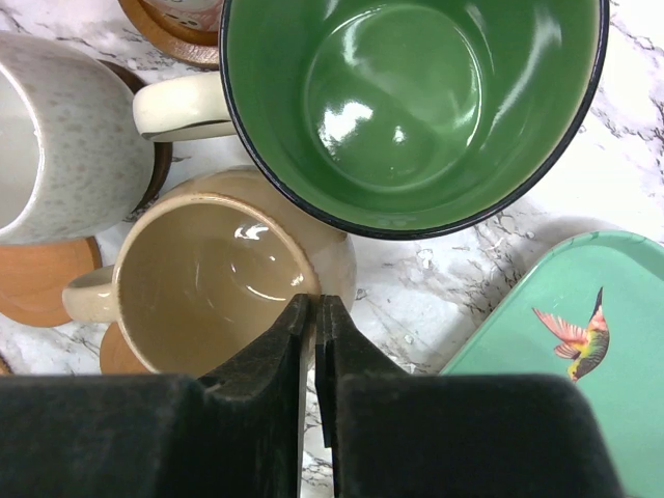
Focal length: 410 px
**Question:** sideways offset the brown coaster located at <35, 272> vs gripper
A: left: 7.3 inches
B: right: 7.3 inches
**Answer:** A: left: 7.3 inches

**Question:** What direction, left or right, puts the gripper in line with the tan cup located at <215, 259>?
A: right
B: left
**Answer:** B: left

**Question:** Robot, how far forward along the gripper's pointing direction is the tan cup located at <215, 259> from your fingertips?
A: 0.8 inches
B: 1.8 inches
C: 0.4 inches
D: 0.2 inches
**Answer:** B: 1.8 inches

